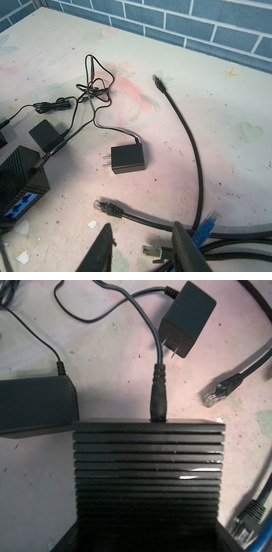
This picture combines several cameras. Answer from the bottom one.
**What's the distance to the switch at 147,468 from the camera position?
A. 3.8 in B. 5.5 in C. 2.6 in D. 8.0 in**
C.

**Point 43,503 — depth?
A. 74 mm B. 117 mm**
B.

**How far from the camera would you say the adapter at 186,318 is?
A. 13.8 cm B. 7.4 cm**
A.

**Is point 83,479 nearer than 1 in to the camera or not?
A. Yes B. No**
B.

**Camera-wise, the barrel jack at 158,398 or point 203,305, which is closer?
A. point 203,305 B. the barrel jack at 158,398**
B.

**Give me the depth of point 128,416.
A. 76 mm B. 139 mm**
B.

